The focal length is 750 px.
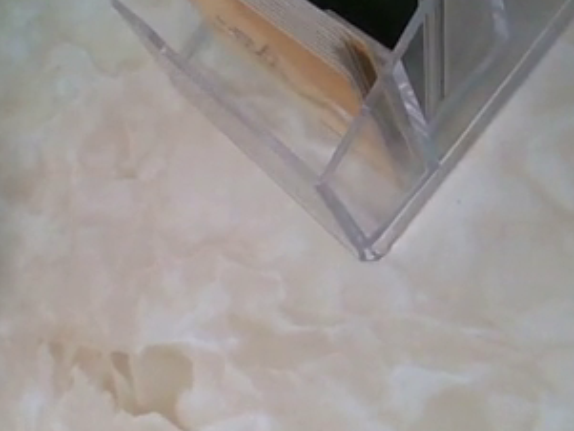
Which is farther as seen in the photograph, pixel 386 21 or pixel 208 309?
pixel 208 309

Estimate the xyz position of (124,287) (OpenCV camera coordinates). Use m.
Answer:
(-0.060, 0.026, 0.272)

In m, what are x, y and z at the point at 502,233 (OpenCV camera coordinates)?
(0.054, 0.004, 0.201)

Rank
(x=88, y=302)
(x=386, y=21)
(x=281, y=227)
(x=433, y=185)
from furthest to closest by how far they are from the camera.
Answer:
(x=88, y=302) > (x=281, y=227) > (x=433, y=185) > (x=386, y=21)

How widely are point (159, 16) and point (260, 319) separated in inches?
4.88

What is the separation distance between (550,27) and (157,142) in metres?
0.136

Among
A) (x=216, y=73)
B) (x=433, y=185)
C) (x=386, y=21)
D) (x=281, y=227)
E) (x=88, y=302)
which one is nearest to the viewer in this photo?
(x=386, y=21)

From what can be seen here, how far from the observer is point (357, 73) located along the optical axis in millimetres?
170

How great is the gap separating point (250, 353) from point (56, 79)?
15.4 cm

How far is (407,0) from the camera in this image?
6.59 inches

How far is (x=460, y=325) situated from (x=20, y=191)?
20.0 cm

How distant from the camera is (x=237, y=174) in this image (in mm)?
250

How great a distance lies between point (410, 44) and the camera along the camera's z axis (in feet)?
0.542

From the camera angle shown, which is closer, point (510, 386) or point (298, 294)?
point (510, 386)

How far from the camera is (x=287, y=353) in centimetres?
23.1

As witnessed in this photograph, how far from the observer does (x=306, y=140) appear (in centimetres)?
23.8

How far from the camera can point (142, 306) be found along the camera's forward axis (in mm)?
267

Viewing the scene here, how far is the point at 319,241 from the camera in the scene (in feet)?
0.754

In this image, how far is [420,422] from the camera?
206 millimetres

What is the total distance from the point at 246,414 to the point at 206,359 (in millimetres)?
23

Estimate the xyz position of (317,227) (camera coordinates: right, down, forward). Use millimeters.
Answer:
(8, 4, 231)

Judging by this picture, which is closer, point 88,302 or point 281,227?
point 281,227

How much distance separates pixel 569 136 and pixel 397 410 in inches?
3.27
